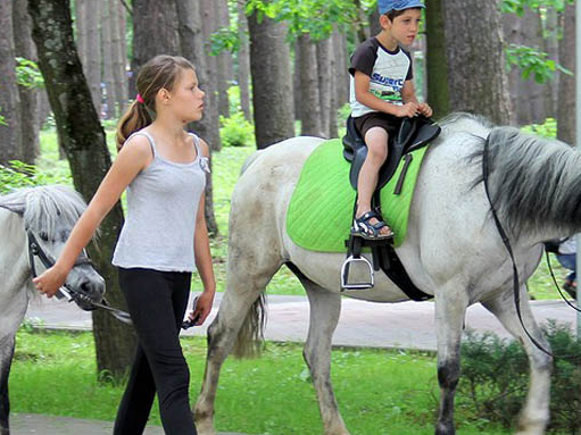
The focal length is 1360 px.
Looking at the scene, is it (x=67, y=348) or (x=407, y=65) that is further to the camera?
(x=67, y=348)

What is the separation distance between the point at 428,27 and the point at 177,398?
30.8 feet

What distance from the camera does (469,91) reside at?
13973 millimetres

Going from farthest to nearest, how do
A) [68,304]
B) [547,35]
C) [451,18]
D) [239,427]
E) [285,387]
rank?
[547,35], [68,304], [451,18], [285,387], [239,427]

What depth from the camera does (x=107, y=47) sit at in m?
56.6

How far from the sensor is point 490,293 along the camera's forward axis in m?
8.02

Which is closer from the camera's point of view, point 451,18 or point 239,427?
point 239,427

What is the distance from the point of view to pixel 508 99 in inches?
556

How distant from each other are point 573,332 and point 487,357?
0.90 metres

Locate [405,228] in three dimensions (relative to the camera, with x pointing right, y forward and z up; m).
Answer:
(0.68, 8.05, -0.07)

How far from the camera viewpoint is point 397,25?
26.5ft

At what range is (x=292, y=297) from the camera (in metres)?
18.8

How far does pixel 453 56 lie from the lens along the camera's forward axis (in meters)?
14.0

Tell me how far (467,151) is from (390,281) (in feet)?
3.07

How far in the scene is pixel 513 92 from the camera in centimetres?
4473

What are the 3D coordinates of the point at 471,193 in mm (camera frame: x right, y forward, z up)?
(1054, 7921, 139)

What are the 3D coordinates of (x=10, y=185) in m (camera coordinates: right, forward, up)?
(-2.70, 13.13, 0.31)

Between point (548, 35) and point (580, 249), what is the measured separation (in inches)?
1490

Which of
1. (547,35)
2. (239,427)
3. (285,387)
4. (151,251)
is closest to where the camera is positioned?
(151,251)

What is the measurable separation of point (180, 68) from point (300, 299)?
473 inches

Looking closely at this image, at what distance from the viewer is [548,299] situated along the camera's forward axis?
1762 cm

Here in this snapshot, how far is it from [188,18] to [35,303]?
14.2 m

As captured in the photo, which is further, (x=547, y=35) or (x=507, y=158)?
(x=547, y=35)
